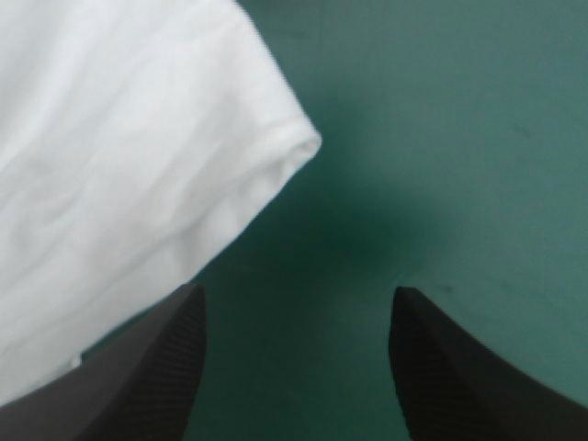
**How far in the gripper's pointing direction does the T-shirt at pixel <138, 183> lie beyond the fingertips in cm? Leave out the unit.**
3.7

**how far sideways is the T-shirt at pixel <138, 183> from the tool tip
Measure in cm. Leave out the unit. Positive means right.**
-5.2

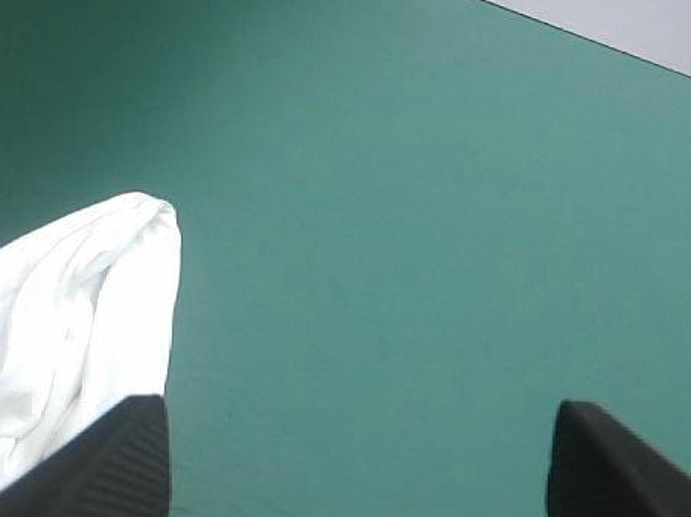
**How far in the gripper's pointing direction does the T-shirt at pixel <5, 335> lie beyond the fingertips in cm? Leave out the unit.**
26.2

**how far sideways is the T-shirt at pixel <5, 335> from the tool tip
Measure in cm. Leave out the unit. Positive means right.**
-18.9

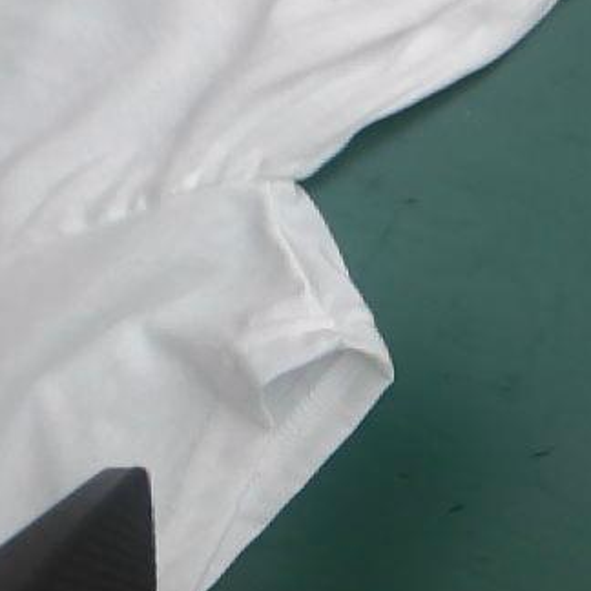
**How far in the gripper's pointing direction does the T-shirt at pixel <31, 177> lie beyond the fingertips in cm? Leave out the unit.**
17.0

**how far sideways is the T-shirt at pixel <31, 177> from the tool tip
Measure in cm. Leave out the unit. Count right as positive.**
-11.3

